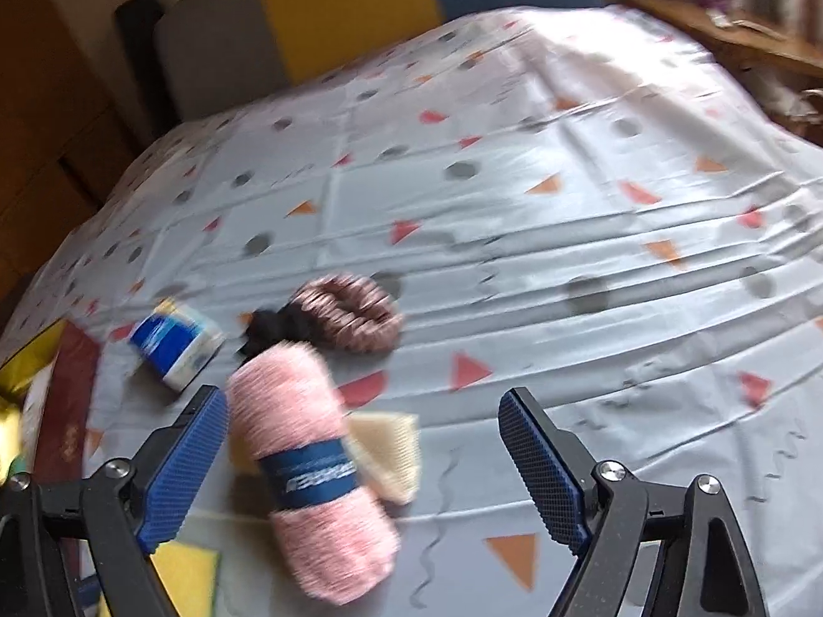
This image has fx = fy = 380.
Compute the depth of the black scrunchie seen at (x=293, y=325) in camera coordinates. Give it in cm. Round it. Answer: Roughly 22 cm
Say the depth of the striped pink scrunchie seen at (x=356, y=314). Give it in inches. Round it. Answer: Roughly 10 in
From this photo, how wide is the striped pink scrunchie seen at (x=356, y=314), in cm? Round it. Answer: Roughly 5 cm
